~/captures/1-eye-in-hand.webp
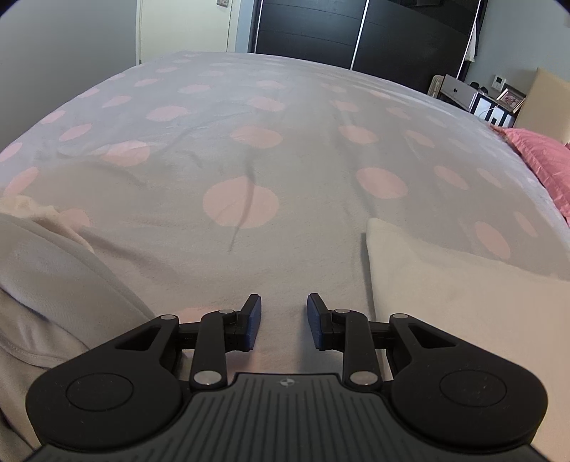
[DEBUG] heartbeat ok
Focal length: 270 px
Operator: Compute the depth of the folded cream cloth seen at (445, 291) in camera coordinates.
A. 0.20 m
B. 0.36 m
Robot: A. 0.20 m
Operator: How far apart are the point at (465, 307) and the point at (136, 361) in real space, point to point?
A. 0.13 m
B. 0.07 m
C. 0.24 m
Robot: C. 0.24 m
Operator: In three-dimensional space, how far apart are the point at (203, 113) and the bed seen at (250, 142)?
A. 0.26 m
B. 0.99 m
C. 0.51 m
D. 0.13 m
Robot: D. 0.13 m
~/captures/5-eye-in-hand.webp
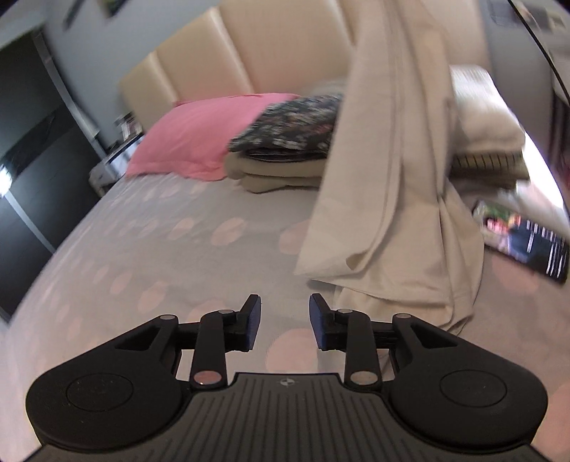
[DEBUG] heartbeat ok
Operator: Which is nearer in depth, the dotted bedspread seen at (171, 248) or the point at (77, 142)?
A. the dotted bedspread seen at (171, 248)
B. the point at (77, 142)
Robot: A. the dotted bedspread seen at (171, 248)
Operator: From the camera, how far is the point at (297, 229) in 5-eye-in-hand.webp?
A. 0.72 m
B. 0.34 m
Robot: B. 0.34 m
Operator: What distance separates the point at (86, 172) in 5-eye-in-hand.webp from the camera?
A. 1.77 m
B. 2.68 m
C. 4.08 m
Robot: A. 1.77 m
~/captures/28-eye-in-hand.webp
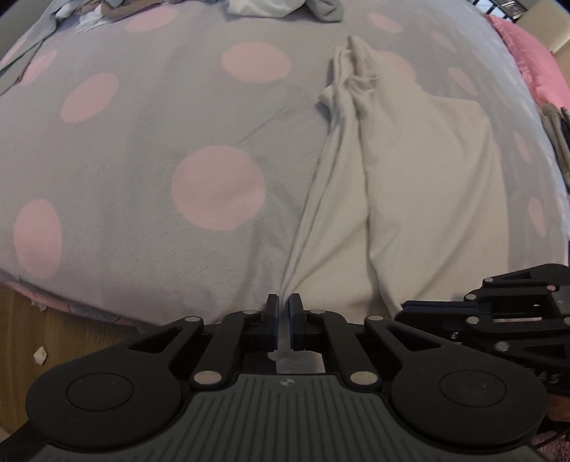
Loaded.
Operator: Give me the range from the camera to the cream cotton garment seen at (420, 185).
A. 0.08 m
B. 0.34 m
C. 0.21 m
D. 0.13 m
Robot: C. 0.21 m
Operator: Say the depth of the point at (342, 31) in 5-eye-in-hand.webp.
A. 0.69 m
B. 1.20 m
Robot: A. 0.69 m
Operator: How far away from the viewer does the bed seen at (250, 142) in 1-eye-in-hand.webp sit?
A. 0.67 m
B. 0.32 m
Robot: B. 0.32 m
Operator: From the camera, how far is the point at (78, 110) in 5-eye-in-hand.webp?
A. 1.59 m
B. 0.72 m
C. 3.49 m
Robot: A. 1.59 m
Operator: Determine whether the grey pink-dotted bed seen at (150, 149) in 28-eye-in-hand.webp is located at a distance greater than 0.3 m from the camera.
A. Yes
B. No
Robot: B. No
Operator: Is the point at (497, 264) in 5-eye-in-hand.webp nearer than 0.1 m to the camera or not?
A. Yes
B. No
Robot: B. No
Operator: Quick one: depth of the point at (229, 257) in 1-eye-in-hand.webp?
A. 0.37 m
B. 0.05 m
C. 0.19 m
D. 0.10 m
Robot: C. 0.19 m
